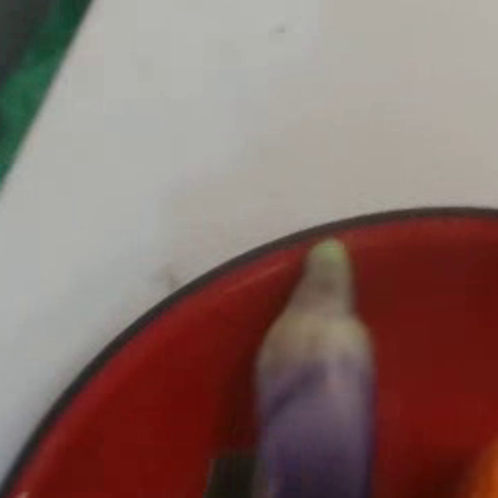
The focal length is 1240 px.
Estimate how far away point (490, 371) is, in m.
0.334
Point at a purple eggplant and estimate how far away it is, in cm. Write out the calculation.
Pixel: (316, 359)
Edge pixels: (261, 428), (372, 431)
Size in pixels = sqrt((372 - 261)**2 + (431 - 428)**2) = 111 px
True size ~ 2.7 cm
Distance from the camera = focal length * true size / size in pixels = 1240 * 2.7 / 111 = 30.2 cm
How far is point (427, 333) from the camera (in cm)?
33.4
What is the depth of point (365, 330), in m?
0.313
